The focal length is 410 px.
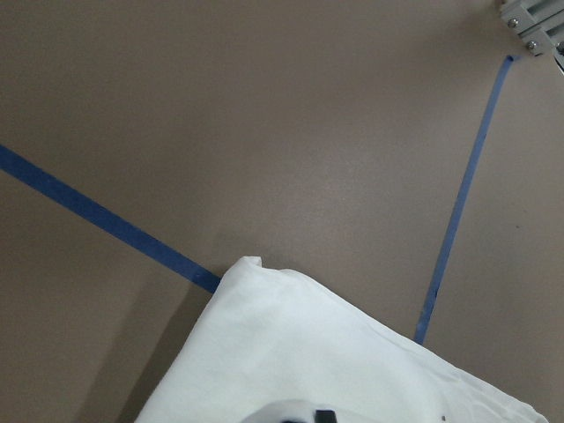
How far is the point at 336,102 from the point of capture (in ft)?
0.985

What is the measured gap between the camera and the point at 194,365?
21.5 centimetres

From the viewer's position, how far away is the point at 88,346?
20.0cm

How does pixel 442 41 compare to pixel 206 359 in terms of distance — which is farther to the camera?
pixel 442 41

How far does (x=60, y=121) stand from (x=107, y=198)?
0.046 meters

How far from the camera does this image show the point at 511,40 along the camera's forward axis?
16.51 inches

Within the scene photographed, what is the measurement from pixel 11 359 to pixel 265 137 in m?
0.182

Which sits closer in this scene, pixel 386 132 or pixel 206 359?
pixel 206 359

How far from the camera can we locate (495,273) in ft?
1.150

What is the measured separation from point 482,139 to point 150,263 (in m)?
0.310

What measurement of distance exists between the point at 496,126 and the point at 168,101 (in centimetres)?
30.5

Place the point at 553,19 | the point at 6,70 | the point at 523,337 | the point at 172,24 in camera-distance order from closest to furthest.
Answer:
the point at 6,70, the point at 172,24, the point at 523,337, the point at 553,19

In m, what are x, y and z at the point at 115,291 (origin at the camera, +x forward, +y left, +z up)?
(0.210, 0.085, -0.040)

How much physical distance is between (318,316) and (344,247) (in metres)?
0.054

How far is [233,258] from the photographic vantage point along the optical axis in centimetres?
24.3

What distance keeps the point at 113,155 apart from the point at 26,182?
43 millimetres

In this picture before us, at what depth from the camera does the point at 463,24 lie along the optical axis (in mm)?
388

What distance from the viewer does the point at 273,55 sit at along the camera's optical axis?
28.1 centimetres

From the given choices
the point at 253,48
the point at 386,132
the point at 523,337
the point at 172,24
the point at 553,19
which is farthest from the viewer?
the point at 553,19

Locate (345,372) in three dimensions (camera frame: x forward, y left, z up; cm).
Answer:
(25.3, -3.9, -9.8)

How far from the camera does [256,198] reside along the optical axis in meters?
0.256

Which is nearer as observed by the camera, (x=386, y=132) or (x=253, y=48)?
(x=253, y=48)

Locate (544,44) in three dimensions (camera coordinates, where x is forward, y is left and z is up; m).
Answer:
(0.413, -0.265, 0.172)
